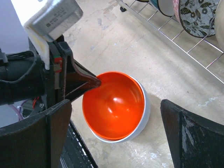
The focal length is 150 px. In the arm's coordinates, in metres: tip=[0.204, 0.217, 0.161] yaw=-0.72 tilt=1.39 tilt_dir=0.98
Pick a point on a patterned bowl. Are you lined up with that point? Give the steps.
Patterned bowl: pixel (194, 17)
Spot straight below the gripper: (165, 126)
Offset right in the image ≈ 0.087 m
Offset up in the image ≈ 0.153 m
Image right, in the arm's axes = (cos(yaw), sin(yaw)) = (cos(-0.72), sin(-0.72)) = (0.752, -0.659)
Image up, in the arm's axes = (-sin(yaw), cos(yaw)) = (0.659, 0.752)
Move = offset right * image right + offset up * image up = 0.087 * (0.752, -0.659) + 0.153 * (0.659, 0.752) = (0.166, 0.058) m
Target = tip + move = (0.204, 0.217) + (0.166, 0.058) = (0.370, 0.275) m
Length of the move = sqrt(0.166^2 + 0.058^2) = 0.176 m
Lined up (within 0.02 m)? 0.176 >= 0.02, so no
